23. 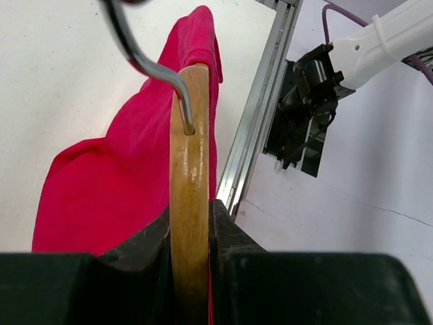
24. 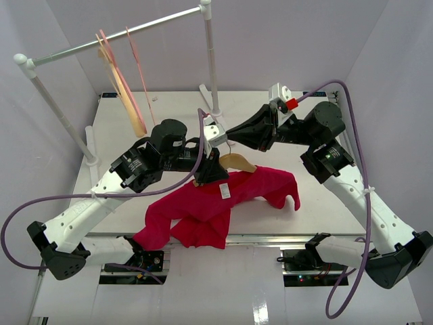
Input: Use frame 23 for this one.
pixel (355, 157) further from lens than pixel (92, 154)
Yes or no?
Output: yes
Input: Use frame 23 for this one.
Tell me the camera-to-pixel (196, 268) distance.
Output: The depth is 89mm.
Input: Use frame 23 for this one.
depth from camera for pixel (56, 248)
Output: It's about 377mm away.
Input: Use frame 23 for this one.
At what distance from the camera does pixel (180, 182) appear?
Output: The camera is 87mm from pixel (180, 182).
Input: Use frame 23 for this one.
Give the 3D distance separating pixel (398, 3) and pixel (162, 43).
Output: Around 502mm, point to point.
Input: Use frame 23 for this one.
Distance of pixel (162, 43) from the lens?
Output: Around 523mm.
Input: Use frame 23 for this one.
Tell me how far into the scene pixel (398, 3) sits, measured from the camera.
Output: Around 629mm.
